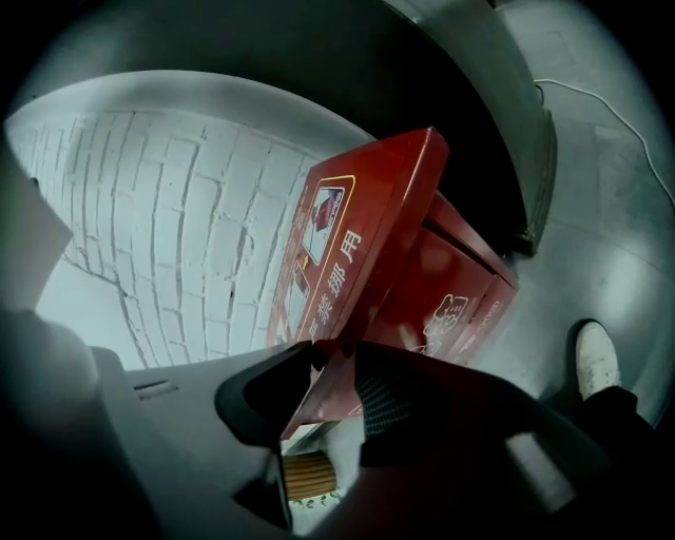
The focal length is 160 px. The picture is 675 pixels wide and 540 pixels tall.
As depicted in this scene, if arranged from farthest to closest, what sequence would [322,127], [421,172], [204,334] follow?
[204,334]
[322,127]
[421,172]

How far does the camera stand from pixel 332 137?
232 mm

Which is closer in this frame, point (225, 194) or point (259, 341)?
point (225, 194)

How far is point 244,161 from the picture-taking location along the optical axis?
21.7 cm

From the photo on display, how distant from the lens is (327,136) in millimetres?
229

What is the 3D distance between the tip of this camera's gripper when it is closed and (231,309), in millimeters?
325

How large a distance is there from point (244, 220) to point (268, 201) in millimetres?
57

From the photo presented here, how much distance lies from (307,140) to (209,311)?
0.412m

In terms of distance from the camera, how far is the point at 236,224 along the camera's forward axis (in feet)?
0.846

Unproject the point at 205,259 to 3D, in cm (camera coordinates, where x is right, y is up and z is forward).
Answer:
(-26.2, 1.5, 26.0)

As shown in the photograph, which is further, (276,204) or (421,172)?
(276,204)

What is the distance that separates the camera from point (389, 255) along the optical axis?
7.5cm

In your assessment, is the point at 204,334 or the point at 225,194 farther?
the point at 204,334

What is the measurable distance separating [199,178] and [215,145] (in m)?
0.063

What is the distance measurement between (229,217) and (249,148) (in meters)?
0.126

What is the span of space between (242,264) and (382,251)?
305 millimetres

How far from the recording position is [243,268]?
295 millimetres

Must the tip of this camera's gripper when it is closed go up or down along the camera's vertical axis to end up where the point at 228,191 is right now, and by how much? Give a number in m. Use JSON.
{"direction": "up", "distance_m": 0.185}

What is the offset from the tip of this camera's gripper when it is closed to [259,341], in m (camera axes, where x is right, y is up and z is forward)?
(-0.205, -0.148, 0.280)

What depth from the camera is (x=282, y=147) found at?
226 mm

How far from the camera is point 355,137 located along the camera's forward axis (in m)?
0.238

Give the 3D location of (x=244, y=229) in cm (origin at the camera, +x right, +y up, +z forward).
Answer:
(-17.4, 7.1, 26.6)

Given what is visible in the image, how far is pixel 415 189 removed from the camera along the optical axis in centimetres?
6.4

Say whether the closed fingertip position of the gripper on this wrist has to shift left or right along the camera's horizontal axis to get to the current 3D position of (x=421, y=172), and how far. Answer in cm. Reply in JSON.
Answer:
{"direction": "right", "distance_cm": 4.5}

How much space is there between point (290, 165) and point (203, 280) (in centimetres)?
28.7

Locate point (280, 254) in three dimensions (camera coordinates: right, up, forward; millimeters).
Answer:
(-118, 26, 312)

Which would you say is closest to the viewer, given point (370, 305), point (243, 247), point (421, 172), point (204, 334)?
point (421, 172)
